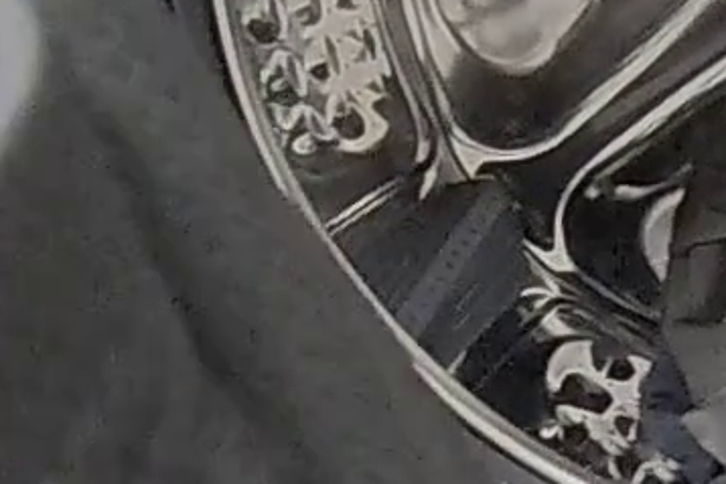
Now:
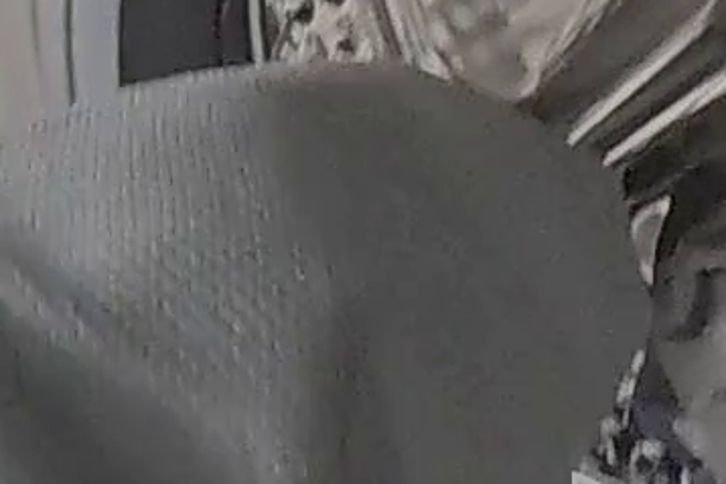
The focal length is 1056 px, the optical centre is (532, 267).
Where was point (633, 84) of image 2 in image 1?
[649, 54]
